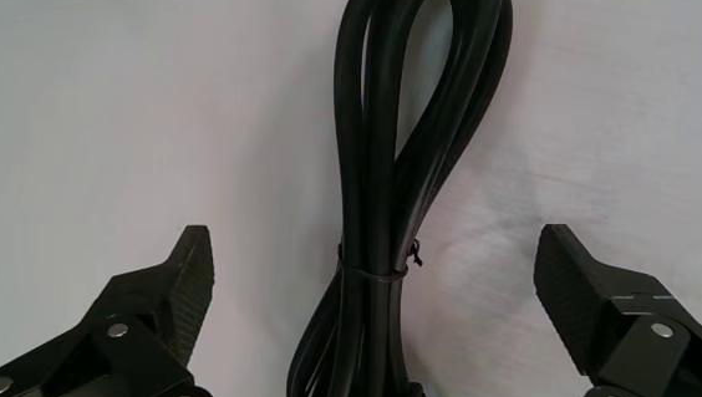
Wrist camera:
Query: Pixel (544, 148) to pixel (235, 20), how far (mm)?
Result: 112
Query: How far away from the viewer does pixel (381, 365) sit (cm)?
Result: 16
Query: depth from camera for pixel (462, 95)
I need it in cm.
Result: 15
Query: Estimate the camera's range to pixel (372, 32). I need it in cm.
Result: 15
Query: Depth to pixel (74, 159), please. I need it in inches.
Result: 9
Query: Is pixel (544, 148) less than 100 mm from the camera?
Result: No.
